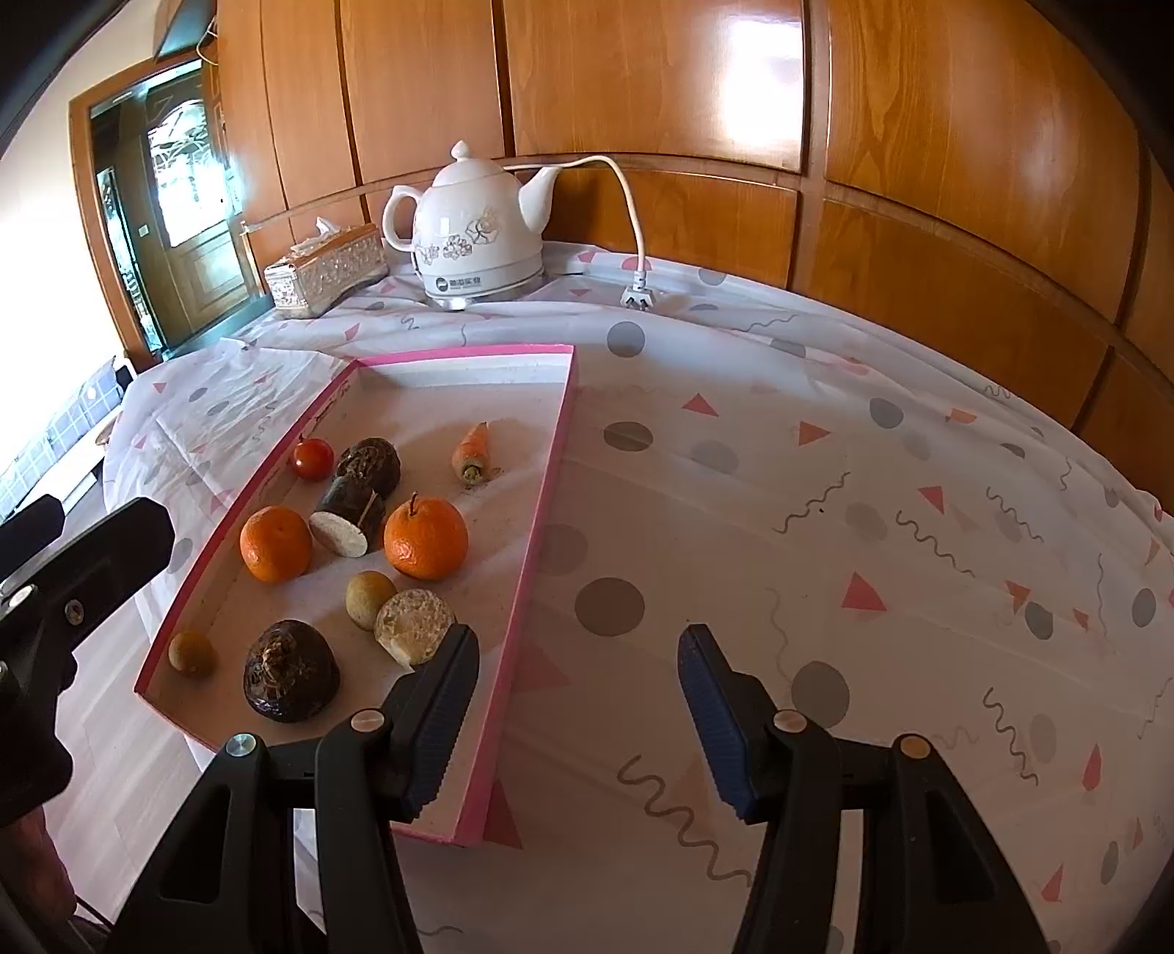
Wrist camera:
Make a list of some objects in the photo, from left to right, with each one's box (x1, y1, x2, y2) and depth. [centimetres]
white tray with pink rim: [135, 344, 575, 845], 27.4 cm
orange fruit: [239, 506, 312, 583], 19.1 cm
dark brown round vegetable: [244, 619, 340, 723], 14.9 cm
tissue box: [264, 220, 389, 318], 50.5 cm
red tomato: [291, 438, 335, 481], 25.3 cm
cut root vegetable: [308, 476, 384, 558], 20.4 cm
dark brown round vegetable: [335, 437, 401, 498], 23.9 cm
small brown round fruit: [345, 570, 397, 632], 18.0 cm
cut root vegetable: [374, 589, 456, 667], 16.5 cm
white ceramic electric kettle: [382, 141, 560, 308], 40.2 cm
orange fruit: [384, 494, 468, 580], 18.7 cm
orange carrot: [451, 422, 490, 487], 23.9 cm

